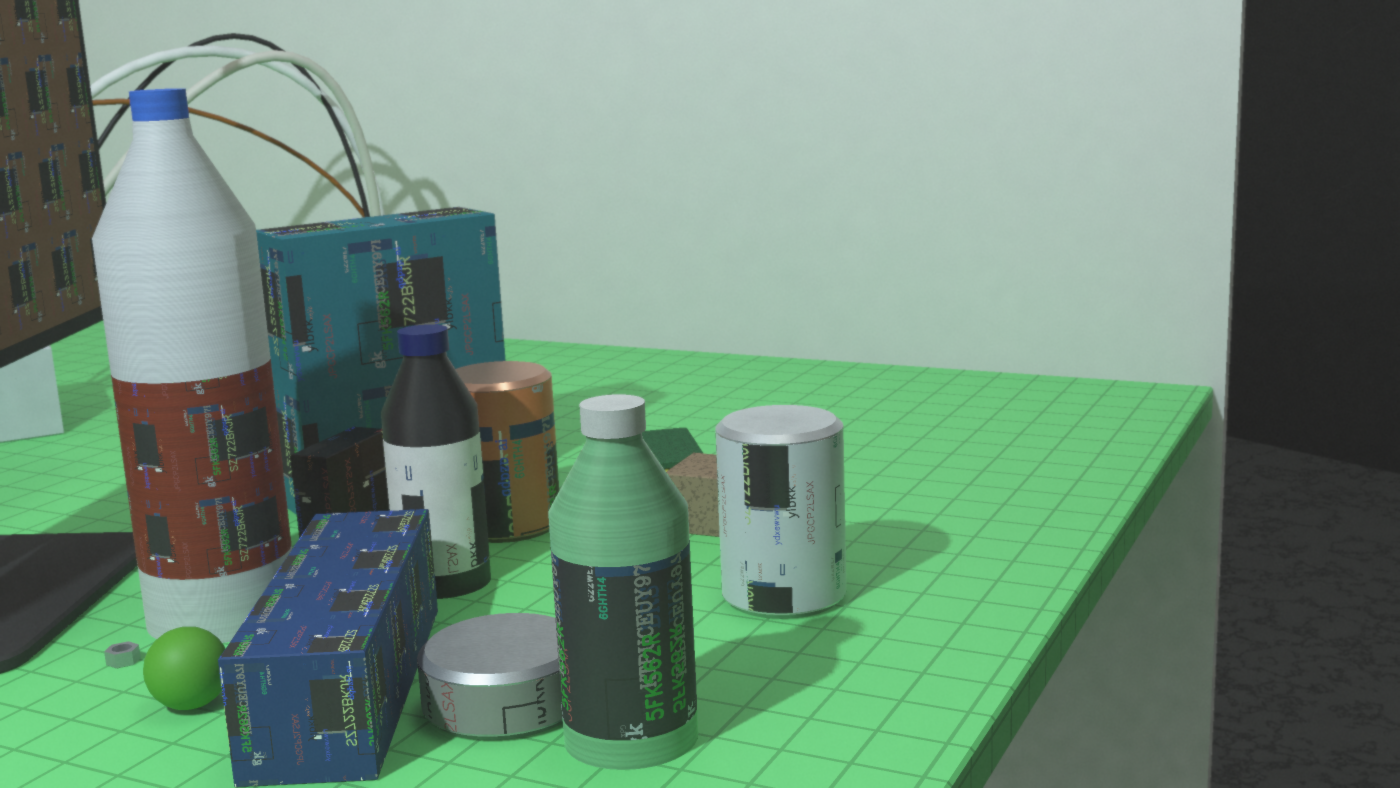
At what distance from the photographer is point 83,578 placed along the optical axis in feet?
3.168

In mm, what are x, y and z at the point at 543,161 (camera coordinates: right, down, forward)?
(-164, -243, 1602)

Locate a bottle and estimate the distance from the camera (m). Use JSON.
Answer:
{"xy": [190, 377], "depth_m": 0.843}

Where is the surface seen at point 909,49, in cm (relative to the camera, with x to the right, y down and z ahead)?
(19.2, -31.5, 140.0)

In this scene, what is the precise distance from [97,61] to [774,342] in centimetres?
93.0

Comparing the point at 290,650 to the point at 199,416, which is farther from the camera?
the point at 199,416

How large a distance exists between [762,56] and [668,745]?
2.938ft

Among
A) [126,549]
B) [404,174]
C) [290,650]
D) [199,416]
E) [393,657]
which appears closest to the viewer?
[290,650]

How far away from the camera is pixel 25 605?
3.032 feet

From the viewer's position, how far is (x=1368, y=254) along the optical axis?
391.5 cm

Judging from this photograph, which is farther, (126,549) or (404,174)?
(404,174)

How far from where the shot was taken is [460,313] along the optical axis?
110.9cm

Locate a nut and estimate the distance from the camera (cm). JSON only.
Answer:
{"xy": [122, 654], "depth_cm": 85.1}

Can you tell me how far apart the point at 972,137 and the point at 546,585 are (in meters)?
0.663

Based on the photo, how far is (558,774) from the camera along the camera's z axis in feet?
2.338

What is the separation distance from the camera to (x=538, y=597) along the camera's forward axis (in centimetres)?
92.9

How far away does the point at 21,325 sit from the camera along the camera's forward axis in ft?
3.367

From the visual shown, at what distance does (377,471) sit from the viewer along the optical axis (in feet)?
3.357

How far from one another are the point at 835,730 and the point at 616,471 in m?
0.173
